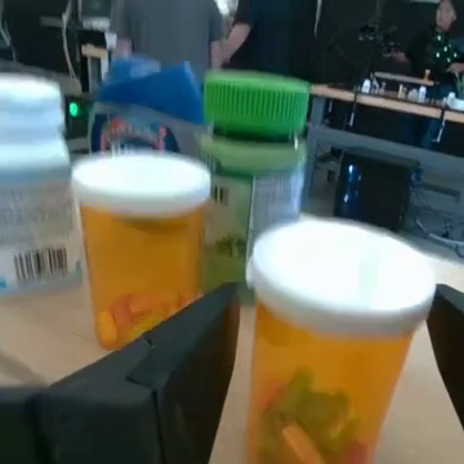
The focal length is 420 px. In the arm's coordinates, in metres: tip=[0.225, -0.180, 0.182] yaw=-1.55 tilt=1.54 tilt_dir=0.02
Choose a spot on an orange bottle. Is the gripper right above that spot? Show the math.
Orange bottle: at (334, 338)
Going straight down, the gripper lands at: (334, 301)
Gap right in the picture: about -0.002 m
Gap up in the picture: about -0.022 m
Picture right, in the arm's axes = (cos(yaw), sin(yaw)) = (cos(-1.55), sin(-1.55)) = (0.021, -1.000)
Picture up, in the arm's axes = (-sin(yaw), cos(yaw)) = (1.000, 0.021)
Move = gap right * picture right + gap up * picture up = -0.002 * (0.021, -1.000) + (-0.022) * (1.000, 0.021) = (-0.022, 0.002) m
Target = tip + move = (0.225, -0.180) + (-0.022, 0.002) = (0.203, -0.178) m
Length of the move = sqrt((-0.022)^2 + 0.002^2) = 0.022 m
Lined up (within 0.02 m)? 0.022 >= 0.02, so no
